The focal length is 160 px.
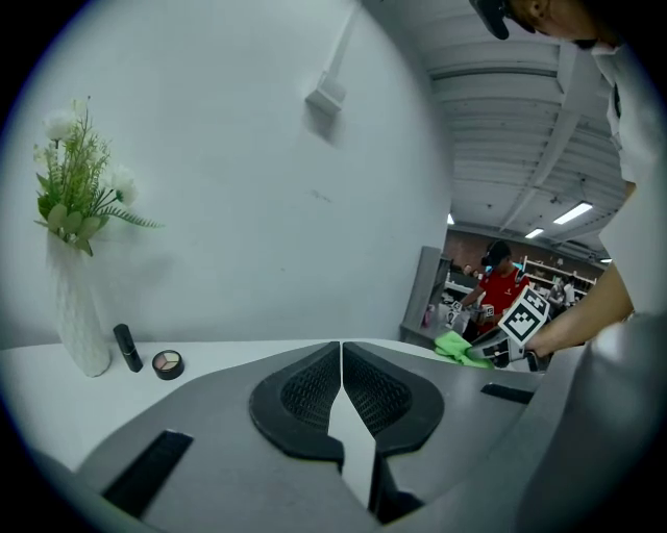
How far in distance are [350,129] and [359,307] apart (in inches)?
24.82

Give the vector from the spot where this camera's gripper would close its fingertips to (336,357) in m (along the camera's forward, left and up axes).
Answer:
(-0.014, 0.009, -0.007)

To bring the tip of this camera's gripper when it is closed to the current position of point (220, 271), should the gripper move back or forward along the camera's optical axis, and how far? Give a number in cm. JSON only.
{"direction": "forward", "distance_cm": 15.0}

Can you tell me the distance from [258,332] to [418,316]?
112.6cm

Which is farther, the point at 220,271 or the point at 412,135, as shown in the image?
the point at 412,135

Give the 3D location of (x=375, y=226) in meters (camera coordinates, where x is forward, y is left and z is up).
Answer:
(0.580, -0.144, 0.152)

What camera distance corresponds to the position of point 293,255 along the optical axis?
0.368m

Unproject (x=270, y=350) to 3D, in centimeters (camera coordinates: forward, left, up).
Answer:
(26.4, 12.7, -15.9)

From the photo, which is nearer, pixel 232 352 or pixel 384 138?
pixel 232 352

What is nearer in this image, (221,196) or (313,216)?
(221,196)

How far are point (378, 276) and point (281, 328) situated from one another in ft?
1.512

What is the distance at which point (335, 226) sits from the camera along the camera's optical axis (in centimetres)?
43.7

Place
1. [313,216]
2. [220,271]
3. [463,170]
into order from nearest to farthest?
[220,271] → [313,216] → [463,170]

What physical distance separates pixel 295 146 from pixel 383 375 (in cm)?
41.1

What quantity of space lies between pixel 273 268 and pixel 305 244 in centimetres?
9.9

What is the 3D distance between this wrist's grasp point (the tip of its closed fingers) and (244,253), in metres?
0.274

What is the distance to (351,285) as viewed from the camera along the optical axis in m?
0.557

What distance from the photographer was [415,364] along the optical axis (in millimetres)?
70

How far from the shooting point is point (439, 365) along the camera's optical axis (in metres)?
0.066

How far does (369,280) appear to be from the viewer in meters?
0.635

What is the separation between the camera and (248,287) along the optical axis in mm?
307

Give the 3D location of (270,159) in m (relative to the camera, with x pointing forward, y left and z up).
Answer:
(0.270, 0.137, 0.217)

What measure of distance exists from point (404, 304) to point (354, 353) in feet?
3.684

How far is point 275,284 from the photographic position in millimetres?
351

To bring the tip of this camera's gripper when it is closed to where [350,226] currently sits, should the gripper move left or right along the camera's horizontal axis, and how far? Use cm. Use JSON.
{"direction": "right", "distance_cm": 3.2}

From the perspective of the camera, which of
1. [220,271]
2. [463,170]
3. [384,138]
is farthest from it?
[463,170]

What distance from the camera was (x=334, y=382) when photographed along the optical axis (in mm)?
92
